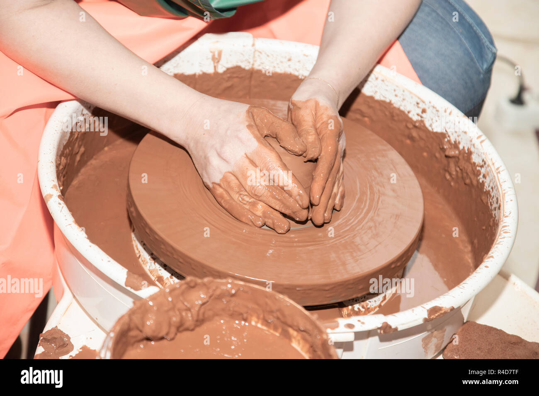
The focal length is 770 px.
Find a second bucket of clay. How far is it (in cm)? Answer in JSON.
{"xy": [217, 324], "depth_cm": 65.8}
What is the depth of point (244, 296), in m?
0.65
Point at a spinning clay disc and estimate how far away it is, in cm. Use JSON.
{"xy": [293, 252], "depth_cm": 82.0}
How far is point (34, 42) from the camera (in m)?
0.84
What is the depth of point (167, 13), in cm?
96.9
